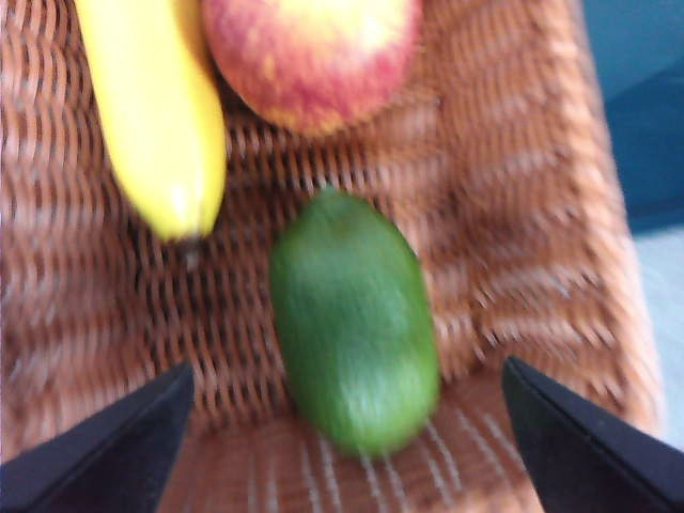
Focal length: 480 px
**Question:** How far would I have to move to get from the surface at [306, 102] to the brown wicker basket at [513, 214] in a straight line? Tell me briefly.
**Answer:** My estimate is 8.5 cm.

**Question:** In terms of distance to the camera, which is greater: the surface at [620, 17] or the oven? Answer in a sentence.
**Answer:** I can't answer that: there isn't an oven in the photo.

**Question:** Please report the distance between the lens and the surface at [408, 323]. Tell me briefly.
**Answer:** Estimated at 14.6 cm.

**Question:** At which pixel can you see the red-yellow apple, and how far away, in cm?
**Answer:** [311, 55], 14.0 cm

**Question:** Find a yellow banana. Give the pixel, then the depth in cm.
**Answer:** [151, 107], 15.3 cm

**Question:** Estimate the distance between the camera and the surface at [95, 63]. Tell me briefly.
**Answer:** Roughly 15.6 cm.

